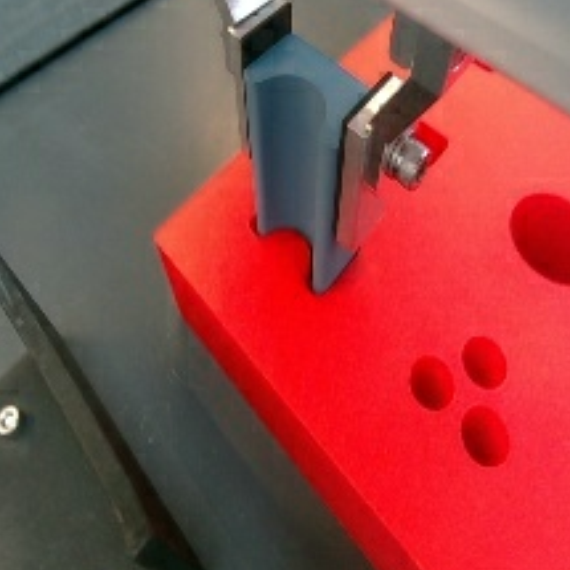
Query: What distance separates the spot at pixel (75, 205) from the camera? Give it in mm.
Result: 245 mm
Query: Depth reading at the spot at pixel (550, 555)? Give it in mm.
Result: 117 mm
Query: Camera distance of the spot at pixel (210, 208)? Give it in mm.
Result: 176 mm
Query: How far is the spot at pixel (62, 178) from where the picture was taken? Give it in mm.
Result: 255 mm
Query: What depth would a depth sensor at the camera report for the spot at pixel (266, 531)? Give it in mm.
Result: 166 mm
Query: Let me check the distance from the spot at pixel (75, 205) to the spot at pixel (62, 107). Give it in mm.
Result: 75 mm
